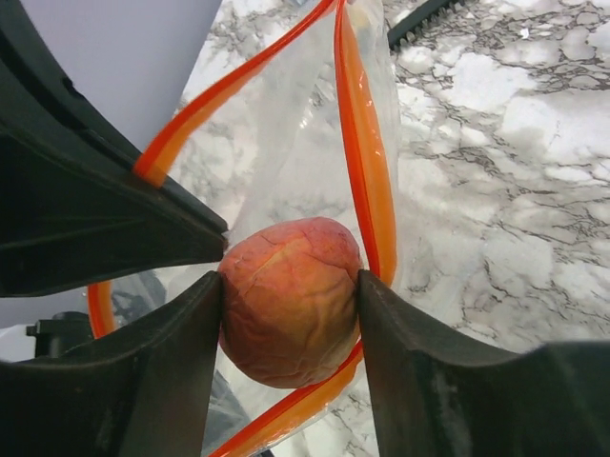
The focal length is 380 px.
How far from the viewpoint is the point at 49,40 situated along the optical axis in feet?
1.647

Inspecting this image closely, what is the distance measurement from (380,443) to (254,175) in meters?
0.358

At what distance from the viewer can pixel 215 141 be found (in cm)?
49.7

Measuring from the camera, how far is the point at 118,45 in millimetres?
554

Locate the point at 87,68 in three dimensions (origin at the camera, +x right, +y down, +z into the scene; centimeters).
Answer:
(-32.3, -23.8, 54.2)

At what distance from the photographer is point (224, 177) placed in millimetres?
468

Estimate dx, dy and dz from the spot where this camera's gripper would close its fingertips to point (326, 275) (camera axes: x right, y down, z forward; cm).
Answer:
(1.3, -0.4, -2.1)

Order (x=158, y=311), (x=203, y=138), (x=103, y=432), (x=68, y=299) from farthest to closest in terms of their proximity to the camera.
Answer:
(x=68, y=299) > (x=203, y=138) > (x=158, y=311) > (x=103, y=432)

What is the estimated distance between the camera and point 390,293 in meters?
0.114

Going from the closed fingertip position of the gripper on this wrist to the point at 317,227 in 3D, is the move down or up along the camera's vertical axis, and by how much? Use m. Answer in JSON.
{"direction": "up", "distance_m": 0.021}

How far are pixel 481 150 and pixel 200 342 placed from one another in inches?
9.40

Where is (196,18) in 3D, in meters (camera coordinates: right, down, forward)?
(-0.179, -0.343, 0.600)

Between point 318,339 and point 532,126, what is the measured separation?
218mm

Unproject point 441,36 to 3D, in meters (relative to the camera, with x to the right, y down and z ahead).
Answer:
(0.110, -0.159, 0.303)

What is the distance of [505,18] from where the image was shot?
0.272m

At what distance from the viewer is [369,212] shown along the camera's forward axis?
14.3 centimetres

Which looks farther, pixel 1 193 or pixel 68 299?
pixel 68 299

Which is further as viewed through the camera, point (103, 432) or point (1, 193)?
point (1, 193)

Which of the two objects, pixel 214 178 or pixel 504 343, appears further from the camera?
pixel 214 178

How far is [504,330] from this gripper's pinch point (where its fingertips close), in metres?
0.163

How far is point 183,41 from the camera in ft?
1.981

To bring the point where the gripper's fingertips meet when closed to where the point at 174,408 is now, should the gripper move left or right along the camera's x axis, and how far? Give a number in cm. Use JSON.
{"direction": "left", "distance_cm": 2.5}

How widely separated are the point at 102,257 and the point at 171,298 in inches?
14.79

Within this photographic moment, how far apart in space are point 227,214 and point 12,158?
1.123 ft

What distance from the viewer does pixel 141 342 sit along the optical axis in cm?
8.0

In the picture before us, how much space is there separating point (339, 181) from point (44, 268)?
0.831ft

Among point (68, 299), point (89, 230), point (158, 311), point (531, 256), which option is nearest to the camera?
point (158, 311)
